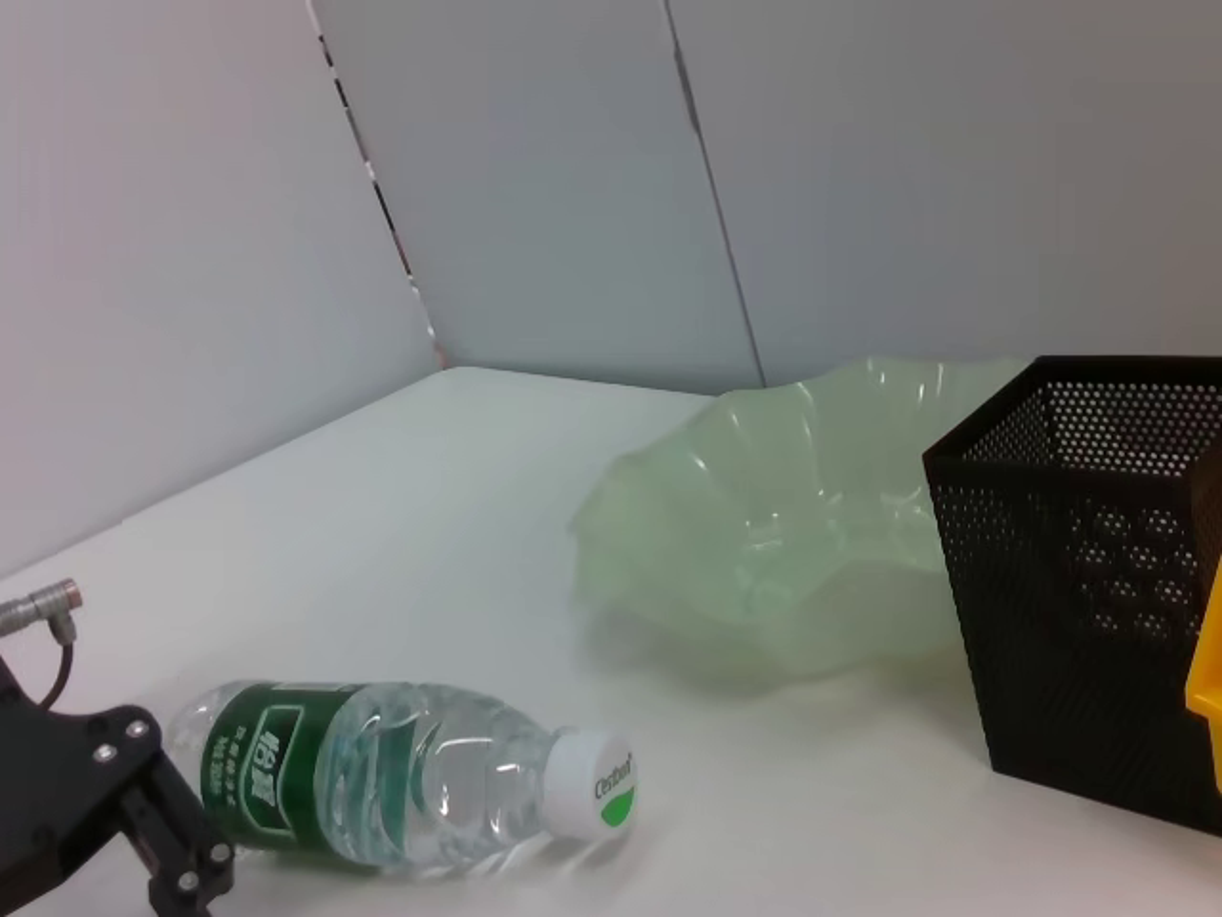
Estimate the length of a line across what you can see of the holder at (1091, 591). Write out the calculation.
True span ≈ 12.9 cm
Edge pixels: (1072, 356), (1072, 793)
Apparent span = 793 - 356 = 437 px
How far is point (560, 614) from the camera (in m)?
0.538
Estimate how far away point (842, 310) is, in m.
0.649
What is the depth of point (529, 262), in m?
0.862
